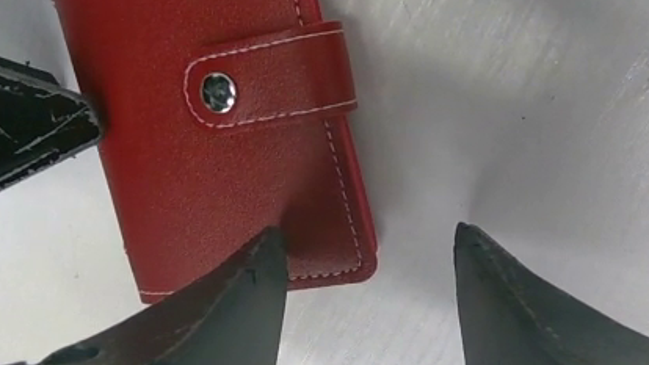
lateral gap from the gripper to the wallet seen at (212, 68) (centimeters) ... left by 3.8
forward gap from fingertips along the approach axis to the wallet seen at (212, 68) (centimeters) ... 2.9
